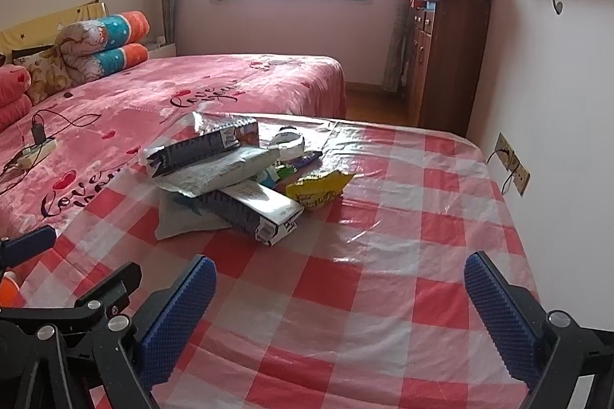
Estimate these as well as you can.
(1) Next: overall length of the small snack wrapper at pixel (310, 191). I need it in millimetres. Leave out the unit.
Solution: 65
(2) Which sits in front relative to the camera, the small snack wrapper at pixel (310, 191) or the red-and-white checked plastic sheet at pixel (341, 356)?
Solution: red-and-white checked plastic sheet
